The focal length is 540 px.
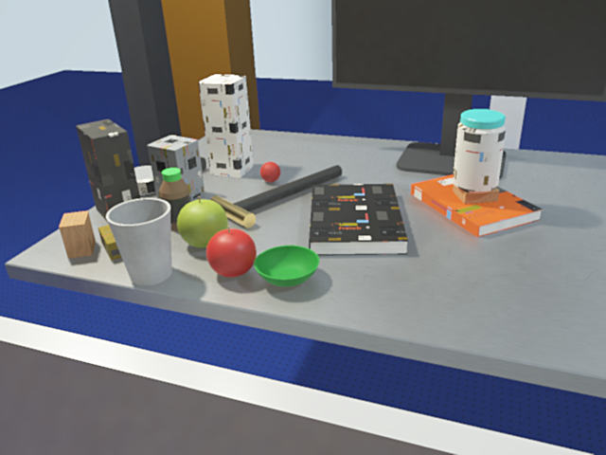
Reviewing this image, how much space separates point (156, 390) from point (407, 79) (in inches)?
37.80

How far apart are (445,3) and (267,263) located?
637 mm

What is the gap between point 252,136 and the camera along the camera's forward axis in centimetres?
139.2

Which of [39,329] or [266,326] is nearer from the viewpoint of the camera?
[39,329]

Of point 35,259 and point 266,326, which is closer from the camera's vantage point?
point 266,326

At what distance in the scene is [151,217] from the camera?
817mm

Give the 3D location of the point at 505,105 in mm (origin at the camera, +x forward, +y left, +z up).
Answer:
(2296, -866, 521)

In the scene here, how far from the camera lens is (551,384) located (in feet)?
2.032

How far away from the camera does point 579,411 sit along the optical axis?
5.063 ft

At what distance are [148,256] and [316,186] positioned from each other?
0.384m

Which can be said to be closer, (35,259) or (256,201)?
(35,259)

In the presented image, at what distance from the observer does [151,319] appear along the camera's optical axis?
6.583ft

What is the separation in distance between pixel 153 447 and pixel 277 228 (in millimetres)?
600

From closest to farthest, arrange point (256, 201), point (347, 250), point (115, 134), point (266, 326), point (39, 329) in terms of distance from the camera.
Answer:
point (39, 329)
point (266, 326)
point (347, 250)
point (115, 134)
point (256, 201)

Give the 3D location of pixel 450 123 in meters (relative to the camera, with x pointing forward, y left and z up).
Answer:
(1.154, -0.317, 0.223)

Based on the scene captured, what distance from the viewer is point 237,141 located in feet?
3.642

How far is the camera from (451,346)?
648mm

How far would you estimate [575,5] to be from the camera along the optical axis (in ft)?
3.172

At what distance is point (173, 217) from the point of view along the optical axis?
3.052ft

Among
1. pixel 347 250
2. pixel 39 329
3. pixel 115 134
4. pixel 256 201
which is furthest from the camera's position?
pixel 256 201

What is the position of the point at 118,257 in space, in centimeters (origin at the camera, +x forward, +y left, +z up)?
(86.4, 29.7, -4.8)

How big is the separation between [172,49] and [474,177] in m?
2.080

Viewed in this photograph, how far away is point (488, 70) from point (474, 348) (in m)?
0.646
